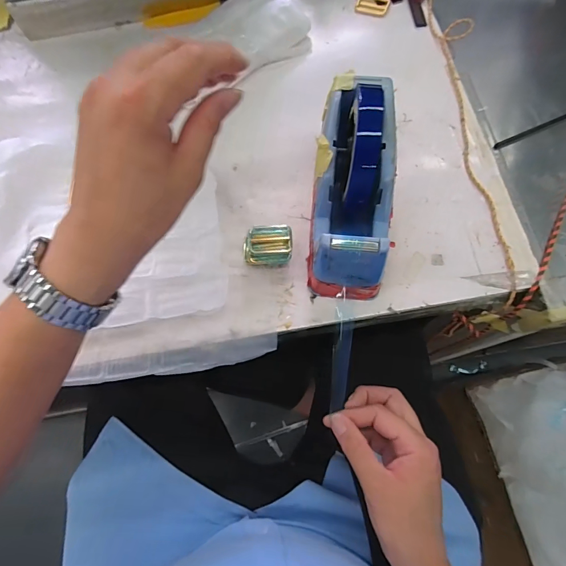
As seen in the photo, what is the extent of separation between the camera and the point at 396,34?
492mm

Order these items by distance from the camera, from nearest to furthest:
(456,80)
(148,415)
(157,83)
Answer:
(157,83), (456,80), (148,415)

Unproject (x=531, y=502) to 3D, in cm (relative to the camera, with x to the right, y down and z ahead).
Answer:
(40.8, 36.0, 61.1)

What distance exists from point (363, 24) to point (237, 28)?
172mm

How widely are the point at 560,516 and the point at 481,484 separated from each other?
14.9 centimetres

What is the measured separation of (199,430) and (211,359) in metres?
0.241

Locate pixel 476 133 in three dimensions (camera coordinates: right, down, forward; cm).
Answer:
(22.5, -17.4, 43.2)

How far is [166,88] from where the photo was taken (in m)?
0.206

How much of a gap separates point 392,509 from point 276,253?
0.248 metres

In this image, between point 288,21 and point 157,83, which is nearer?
point 157,83

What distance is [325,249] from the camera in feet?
1.016

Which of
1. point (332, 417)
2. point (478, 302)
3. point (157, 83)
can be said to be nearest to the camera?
point (157, 83)

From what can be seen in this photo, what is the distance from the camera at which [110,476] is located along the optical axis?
440mm

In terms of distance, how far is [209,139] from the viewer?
0.251 metres

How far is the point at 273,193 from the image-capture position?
1.406 feet

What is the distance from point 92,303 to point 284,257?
18.8cm

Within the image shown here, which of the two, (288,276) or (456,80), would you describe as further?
(456,80)

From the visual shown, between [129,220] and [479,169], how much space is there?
378 millimetres

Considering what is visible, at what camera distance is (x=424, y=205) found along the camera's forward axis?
413 mm

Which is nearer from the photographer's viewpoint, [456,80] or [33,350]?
[33,350]

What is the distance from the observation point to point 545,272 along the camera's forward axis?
0.373 meters

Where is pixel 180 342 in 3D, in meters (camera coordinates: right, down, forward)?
(-0.102, 0.059, 0.369)

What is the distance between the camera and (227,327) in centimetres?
37.4
